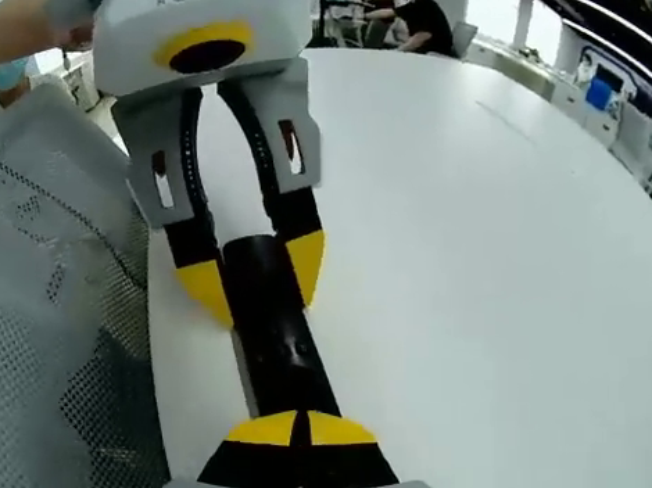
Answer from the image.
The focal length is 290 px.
[request] Where along the depth axis is the surface at column 193, row 140, counting from the camera?
[reply] 11.8 centimetres.
[request] what's the real distance the surface at column 457, row 89 to the surface at column 376, row 399
[reply] 63.7 centimetres.
[request] What is the distance between the surface at column 364, row 291 and the surface at column 321, row 272, measured point to point?
[reply] 3.1 centimetres.
[request] Let me check the distance from the surface at column 193, row 140 to the surface at column 230, row 150.
[reply] 18.6 centimetres.
[request] I want the one farther from the camera, the surface at column 482, row 416 or the surface at column 457, row 89.
[reply] The surface at column 457, row 89.
